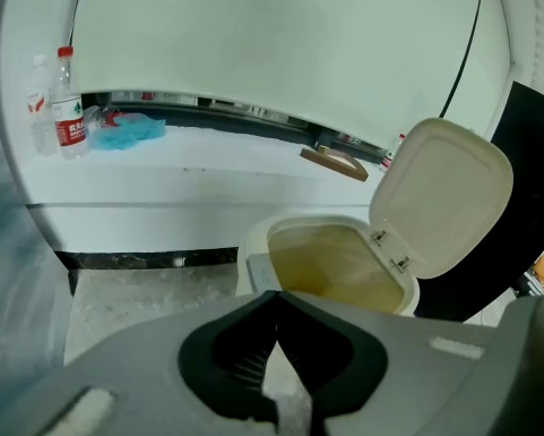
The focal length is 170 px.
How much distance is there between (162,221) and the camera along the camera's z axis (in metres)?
0.370

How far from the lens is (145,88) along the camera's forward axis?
0.300 metres

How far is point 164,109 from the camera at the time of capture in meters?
0.412

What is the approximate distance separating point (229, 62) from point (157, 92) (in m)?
0.199

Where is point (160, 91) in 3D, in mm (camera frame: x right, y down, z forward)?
(-285, -318, 319)

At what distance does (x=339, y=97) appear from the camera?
49.1 centimetres

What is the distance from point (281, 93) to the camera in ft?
1.415

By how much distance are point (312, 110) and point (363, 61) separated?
0.883 feet

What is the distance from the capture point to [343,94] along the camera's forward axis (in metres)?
0.485

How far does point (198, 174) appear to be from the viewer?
0.323m

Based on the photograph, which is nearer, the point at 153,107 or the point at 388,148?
the point at 153,107

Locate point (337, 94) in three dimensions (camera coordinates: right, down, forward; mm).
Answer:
(227, -420, 481)

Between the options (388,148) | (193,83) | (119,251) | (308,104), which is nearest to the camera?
(193,83)

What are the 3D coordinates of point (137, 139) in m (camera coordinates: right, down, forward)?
(-0.326, -0.185, 0.324)

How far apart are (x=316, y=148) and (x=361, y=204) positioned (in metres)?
0.283

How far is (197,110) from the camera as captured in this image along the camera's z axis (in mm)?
459

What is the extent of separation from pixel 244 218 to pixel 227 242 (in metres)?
0.105

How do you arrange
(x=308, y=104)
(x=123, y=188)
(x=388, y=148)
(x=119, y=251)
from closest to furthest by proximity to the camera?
(x=123, y=188), (x=119, y=251), (x=308, y=104), (x=388, y=148)

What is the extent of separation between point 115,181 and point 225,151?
260 mm

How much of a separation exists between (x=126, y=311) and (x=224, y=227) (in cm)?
37.7

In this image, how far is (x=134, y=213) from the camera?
1.072ft

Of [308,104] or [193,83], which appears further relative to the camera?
[308,104]
